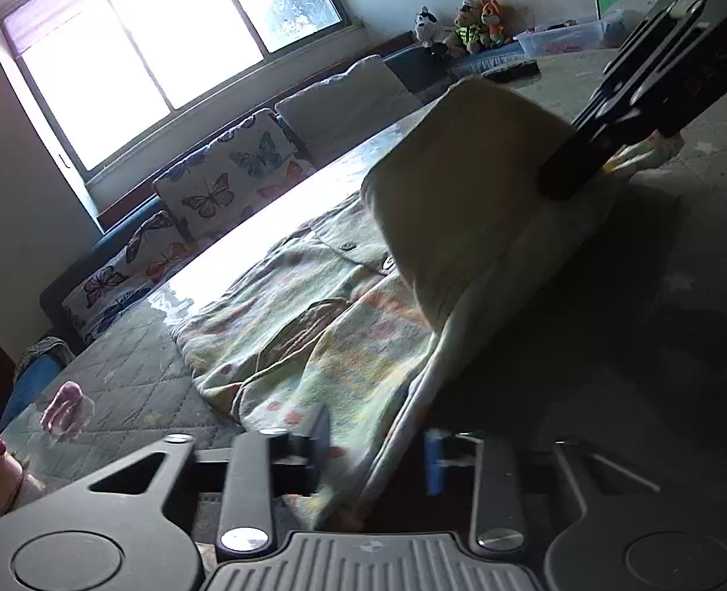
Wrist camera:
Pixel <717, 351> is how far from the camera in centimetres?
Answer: 13.1
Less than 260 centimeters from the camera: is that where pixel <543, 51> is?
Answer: yes
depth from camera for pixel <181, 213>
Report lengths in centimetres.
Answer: 170.2
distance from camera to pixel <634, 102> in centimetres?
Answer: 11.4
